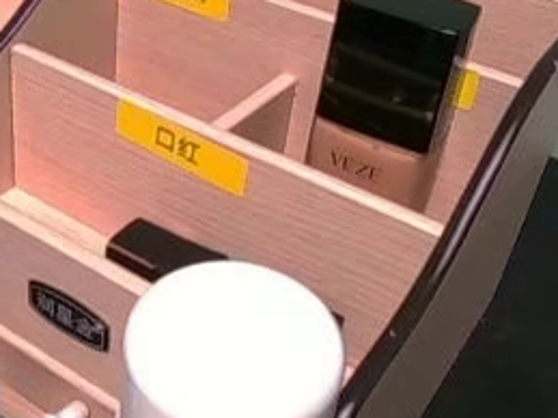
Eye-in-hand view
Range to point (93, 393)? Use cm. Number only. 24.6
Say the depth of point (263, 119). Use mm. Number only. 292
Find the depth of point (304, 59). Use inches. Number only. 11.7
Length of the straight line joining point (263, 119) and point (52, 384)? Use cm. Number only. 11.2
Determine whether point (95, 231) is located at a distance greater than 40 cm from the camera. No
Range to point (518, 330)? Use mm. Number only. 365
